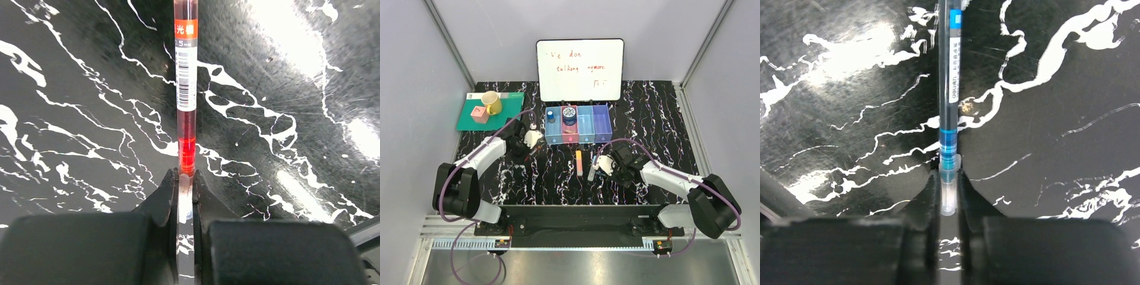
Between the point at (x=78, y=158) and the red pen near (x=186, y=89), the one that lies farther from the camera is the point at (x=78, y=158).
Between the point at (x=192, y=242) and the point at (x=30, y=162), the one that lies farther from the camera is the point at (x=192, y=242).
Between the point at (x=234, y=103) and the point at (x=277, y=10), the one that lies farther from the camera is the point at (x=234, y=103).
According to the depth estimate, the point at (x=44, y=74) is 15.5 centimeters from the camera.
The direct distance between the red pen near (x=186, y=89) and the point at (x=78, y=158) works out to 12.7 centimeters.
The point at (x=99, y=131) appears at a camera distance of 17.5 centimeters.
